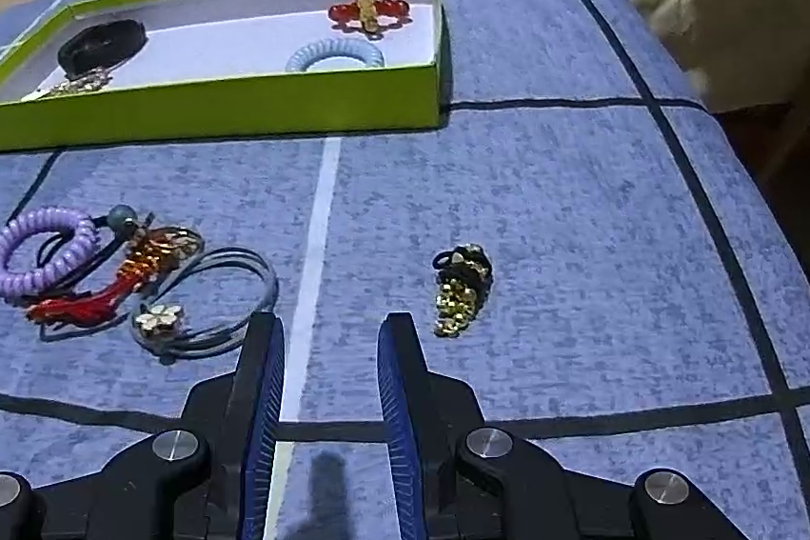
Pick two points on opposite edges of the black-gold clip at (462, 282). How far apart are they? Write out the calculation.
Real size ≈ 2.8 cm
Edges: (462, 246), (464, 332)
Size in the image = √((464 - 462)² + (332 - 246)²) = 86 px
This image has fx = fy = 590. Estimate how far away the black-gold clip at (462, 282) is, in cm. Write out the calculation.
Distance = focal length × real size / size in the image = 590 × 2.8 / 86 = 19.2 cm
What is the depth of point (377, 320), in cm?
19.0
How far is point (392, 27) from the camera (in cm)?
35.2
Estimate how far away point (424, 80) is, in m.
0.251
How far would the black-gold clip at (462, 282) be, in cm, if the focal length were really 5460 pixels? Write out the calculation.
Distance = focal length × real size / size in the image = 5460 × 2.8 / 86 = 177.8 cm
